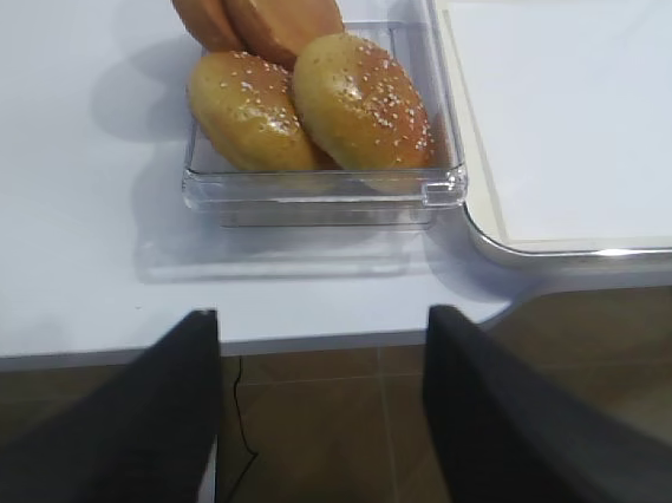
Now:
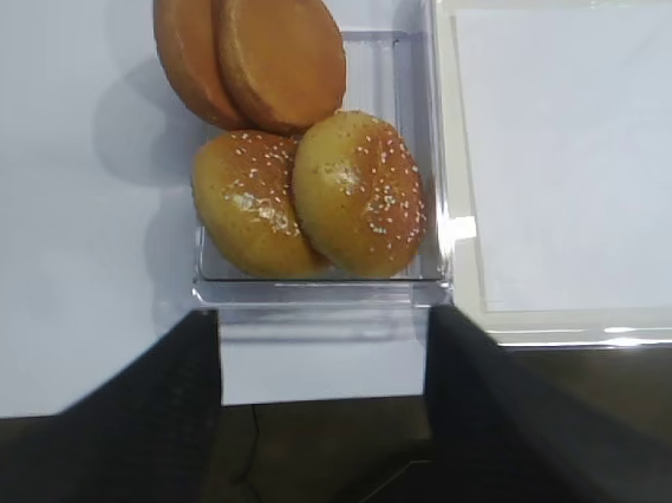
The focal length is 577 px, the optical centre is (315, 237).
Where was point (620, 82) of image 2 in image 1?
[613, 53]
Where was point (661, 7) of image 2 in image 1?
[640, 1]
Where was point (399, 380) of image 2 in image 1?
[409, 316]
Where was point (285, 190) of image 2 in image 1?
[284, 90]
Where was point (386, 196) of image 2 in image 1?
[391, 94]
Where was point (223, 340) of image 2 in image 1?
[214, 278]
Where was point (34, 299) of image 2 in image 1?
[5, 241]
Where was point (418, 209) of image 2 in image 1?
[424, 125]
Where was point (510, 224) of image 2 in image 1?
[522, 166]
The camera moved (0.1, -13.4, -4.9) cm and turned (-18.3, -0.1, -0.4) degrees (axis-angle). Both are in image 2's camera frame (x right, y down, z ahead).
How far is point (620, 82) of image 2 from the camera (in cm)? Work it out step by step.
Same point in image 1: (613, 53)
Lens distortion: small
Corrected for the turn = (613, 53) rotated by (18.3, 0.1, 0.4) degrees = (669, -180)
Disparity in y = -180 - 82 = -262 px
Pixels from centre = -180 - 237 = -417 px
Depth = (focal length · move down - pixels from centre · move ahead) / disparity = (577 · (-13.4) - (-417) · (-4.9)) / (-262) = (-7731.8 - 2043.3) / (-262) = -9775.1 / (-262) = 37.3 cm
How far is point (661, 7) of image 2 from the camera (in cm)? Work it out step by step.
Same point in image 1: (640, 1)
Lens distortion: small
Corrected for the turn = (640, 1) rotated by (18.3, 0.1, 0.4) degrees = (715, -254)
Disparity in y = -254 - 7 = -261 px
Pixels from centre = -254 - 237 = -491 px
Depth = (focal length · move down - pixels from centre · move ahead) / disparity = (577 · (-13.4) - (-491) · (-4.9)) / (-261) = (-7731.8 - 2405.9) / (-261) = -10137.7 / (-261) = 38.8 cm
